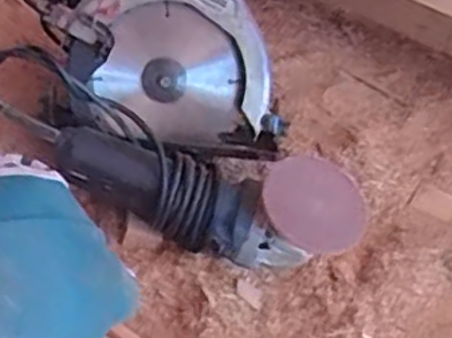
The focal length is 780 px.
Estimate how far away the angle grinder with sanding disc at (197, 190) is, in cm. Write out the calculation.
Endpoints: (55, 167), (365, 209)
Physical size ≈ 30.6 cm
Size in the image = √((365 - 55)² + (209 - 167)²) = 313 px
Distance = focal length × physical size / size in the image = 780 × 30.6 / 313 = 76.3 cm
